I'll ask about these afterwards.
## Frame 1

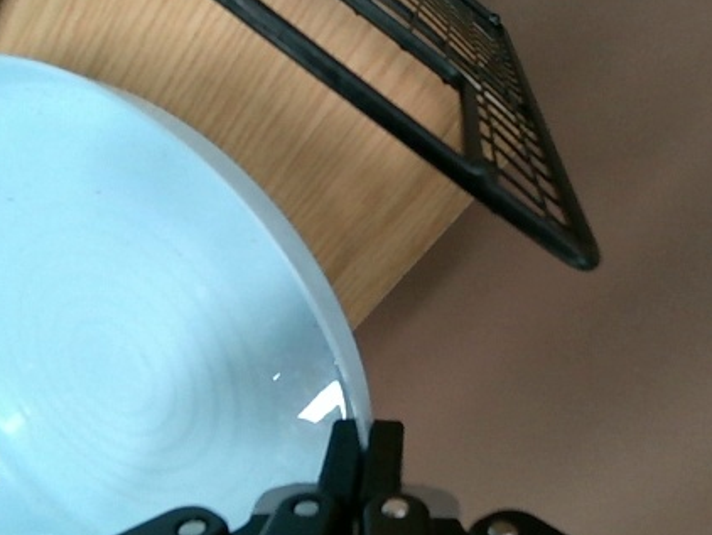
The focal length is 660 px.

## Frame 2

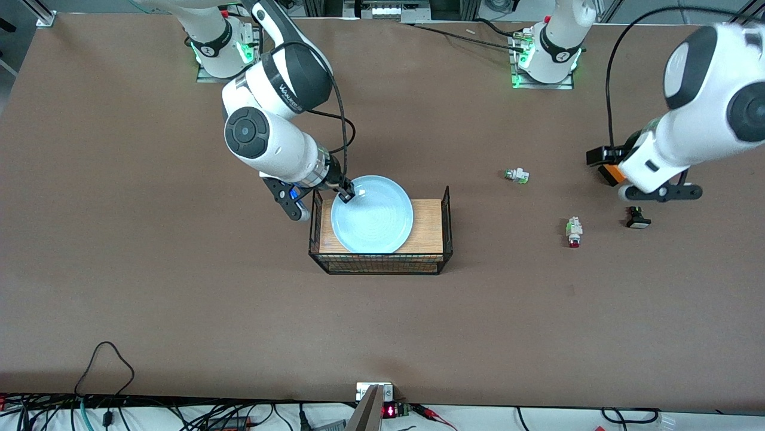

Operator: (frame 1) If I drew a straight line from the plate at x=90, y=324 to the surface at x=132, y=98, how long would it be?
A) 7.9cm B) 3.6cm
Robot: A
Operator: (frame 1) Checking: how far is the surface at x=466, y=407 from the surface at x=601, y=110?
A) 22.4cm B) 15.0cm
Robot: A
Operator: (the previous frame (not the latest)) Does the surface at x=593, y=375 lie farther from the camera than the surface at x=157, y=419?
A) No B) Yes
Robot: B
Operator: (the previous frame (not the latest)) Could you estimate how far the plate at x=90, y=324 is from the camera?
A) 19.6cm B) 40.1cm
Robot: A
